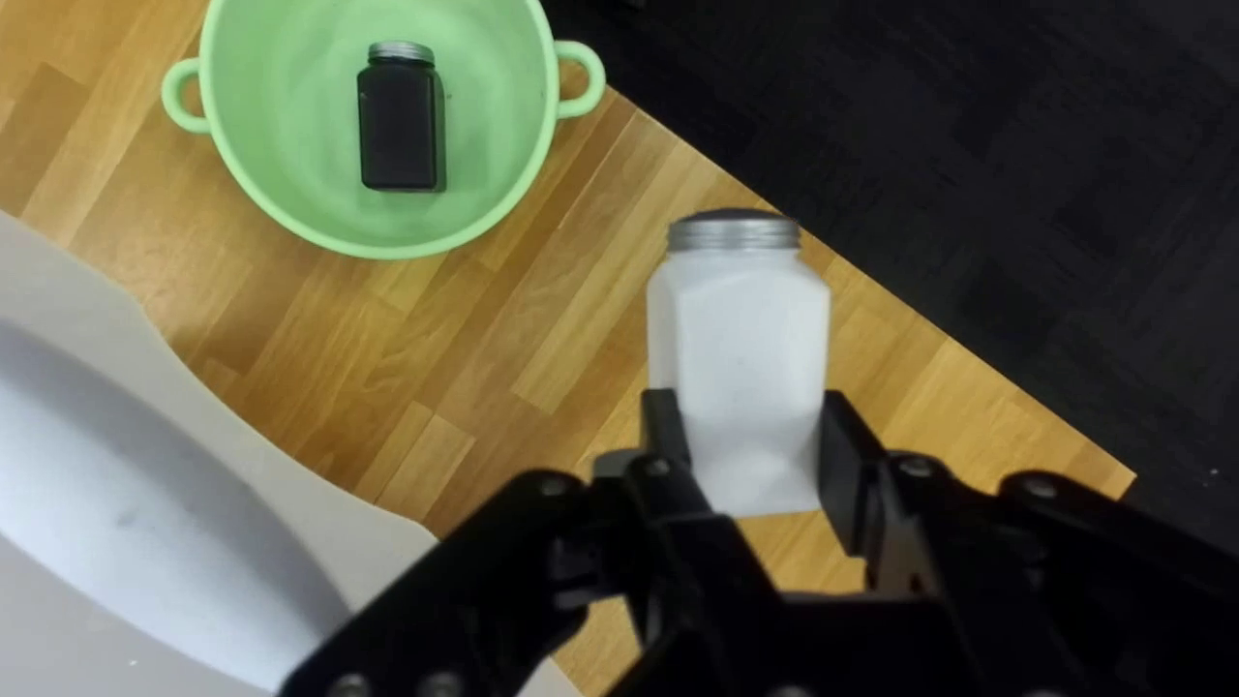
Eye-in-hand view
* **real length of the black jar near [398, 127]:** 6.9 cm
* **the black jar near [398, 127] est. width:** 3.9 cm
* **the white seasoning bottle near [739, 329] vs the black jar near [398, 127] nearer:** the white seasoning bottle
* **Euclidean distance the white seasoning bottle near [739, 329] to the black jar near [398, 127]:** 24.5 cm
